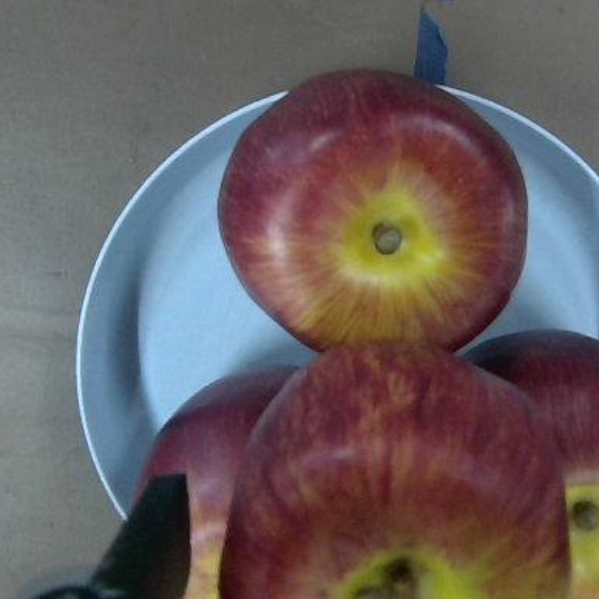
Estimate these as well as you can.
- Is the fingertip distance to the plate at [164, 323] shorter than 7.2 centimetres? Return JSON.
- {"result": false}
